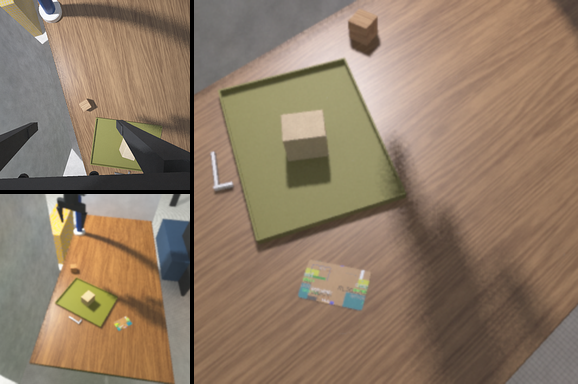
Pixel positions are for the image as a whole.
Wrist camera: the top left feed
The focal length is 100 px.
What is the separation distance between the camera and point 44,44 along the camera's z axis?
47.24 inches

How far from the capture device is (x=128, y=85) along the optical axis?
45.7cm

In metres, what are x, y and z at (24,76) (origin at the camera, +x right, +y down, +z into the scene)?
(-0.494, -0.130, 0.686)

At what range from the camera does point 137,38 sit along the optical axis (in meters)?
0.445

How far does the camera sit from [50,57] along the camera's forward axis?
1.214 metres

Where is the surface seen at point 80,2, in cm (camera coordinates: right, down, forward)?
(-6.3, -38.8, 42.5)

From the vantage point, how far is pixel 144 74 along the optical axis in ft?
1.498

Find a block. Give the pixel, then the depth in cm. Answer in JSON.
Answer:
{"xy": [85, 105], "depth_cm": 41.7}

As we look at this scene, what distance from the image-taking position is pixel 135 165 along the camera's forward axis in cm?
48.1

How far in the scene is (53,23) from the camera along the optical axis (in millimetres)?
426

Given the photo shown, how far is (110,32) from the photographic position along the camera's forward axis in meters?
0.439

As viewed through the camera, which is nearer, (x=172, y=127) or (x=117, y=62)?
(x=117, y=62)

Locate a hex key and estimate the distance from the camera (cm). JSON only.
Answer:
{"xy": [118, 173], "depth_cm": 47.9}

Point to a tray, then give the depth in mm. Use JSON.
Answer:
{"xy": [112, 143], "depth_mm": 469}

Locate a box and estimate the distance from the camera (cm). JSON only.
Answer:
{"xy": [125, 151], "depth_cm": 42.1}

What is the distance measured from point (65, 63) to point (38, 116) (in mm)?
506

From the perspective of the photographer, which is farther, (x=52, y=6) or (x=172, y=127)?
(x=172, y=127)

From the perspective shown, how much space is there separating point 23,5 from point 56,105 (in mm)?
979

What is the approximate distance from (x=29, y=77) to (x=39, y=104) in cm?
21.9

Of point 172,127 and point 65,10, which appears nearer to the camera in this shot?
point 65,10

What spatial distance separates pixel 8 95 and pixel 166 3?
33.09 inches
